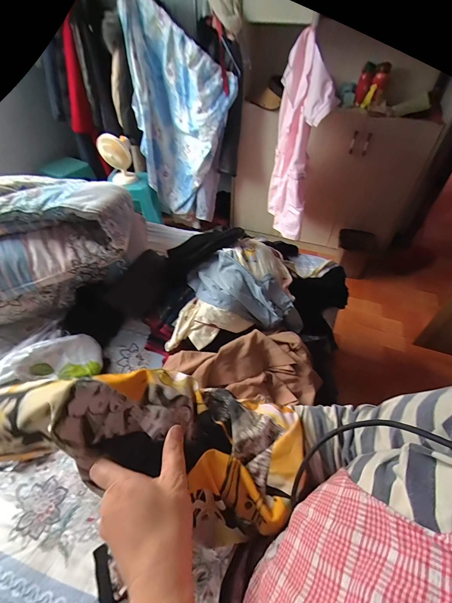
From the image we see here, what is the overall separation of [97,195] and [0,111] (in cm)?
168.8

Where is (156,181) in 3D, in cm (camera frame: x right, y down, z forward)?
(-46.5, -80.0, 189.1)

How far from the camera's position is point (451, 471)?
0.185 meters

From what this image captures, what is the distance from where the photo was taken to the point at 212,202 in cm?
198.9

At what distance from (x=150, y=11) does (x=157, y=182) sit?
0.835 meters

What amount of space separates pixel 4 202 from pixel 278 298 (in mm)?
820

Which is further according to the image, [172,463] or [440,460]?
[172,463]

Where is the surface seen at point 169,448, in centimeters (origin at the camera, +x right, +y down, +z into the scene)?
(-6.1, 15.7, 30.5)

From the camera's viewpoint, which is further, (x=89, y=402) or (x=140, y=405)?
(x=140, y=405)

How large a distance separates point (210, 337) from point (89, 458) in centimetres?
52.0

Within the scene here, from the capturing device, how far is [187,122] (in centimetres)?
168.0

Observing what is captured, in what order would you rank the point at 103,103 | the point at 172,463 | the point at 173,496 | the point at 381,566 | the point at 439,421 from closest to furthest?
1. the point at 381,566
2. the point at 439,421
3. the point at 173,496
4. the point at 172,463
5. the point at 103,103

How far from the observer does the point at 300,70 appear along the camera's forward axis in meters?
1.221

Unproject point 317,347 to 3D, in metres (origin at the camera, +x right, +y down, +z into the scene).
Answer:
(0.301, 0.153, 0.937)

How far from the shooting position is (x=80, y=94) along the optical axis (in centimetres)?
172.2

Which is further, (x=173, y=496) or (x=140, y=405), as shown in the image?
(x=140, y=405)

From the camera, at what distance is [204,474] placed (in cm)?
31.2

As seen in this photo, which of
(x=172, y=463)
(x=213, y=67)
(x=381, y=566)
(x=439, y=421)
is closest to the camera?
(x=381, y=566)

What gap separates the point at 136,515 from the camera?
24.6cm

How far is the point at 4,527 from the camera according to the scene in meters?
0.595

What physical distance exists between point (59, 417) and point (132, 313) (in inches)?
27.15

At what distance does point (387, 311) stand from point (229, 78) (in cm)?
154.0

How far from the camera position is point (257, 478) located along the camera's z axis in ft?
1.062
